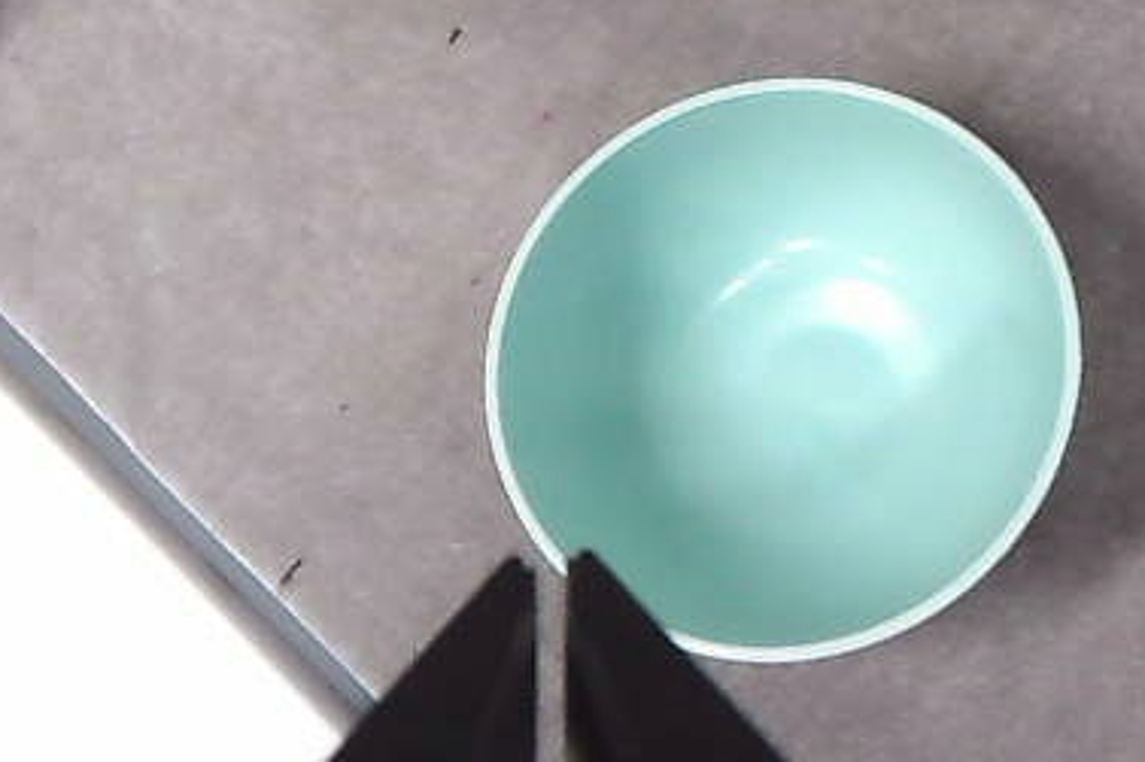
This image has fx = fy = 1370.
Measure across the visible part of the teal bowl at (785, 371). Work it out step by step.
True size ≈ 11.8 cm
Opposite edges: (538, 220), (1036, 509)
Size in pixels = √((1036 - 538)² + (509 - 220)²) = 576 px
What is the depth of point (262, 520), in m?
0.373
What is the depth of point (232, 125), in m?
0.422
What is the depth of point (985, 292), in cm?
29.3
